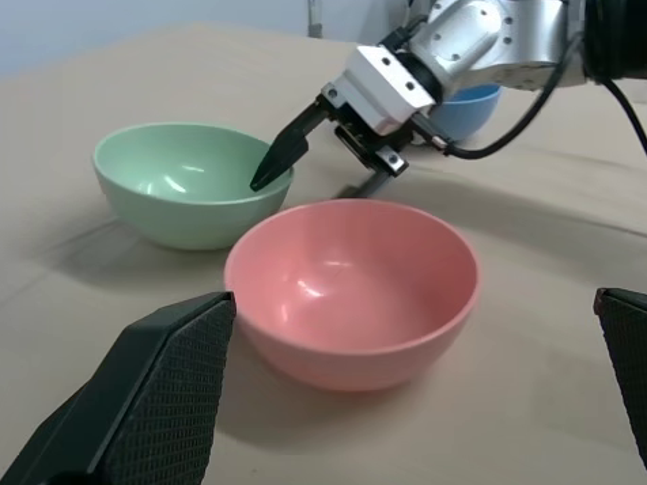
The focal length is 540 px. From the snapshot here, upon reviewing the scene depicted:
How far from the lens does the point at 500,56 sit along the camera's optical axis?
0.351 meters

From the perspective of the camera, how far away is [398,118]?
1.081 feet

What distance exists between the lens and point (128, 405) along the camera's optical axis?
0.064 meters

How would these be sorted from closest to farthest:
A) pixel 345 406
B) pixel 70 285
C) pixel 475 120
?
pixel 345 406, pixel 70 285, pixel 475 120

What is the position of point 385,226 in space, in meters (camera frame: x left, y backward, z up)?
(-0.039, -0.331, 0.010)

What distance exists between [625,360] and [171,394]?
2.92 inches

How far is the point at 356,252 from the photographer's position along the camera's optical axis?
34.0 cm

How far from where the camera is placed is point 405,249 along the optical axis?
32.7 cm

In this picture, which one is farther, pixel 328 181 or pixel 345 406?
pixel 328 181

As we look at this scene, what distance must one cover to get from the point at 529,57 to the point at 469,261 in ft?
0.519

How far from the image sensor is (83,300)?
1.091 feet

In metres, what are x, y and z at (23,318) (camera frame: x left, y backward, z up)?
(0.174, -0.323, -0.045)

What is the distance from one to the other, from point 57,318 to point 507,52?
326 mm

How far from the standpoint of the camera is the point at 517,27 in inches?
13.65

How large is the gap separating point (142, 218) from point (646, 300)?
11.57 inches

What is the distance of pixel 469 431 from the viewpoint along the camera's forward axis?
246 millimetres

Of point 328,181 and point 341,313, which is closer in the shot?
point 341,313

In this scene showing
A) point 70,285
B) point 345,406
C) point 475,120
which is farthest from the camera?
point 475,120

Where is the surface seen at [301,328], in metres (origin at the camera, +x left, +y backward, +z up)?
(0.012, -0.301, -0.048)

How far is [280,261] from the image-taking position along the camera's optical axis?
31.8 cm

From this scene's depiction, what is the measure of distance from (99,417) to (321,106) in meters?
0.310

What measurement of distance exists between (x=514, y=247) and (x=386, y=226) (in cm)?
10.2
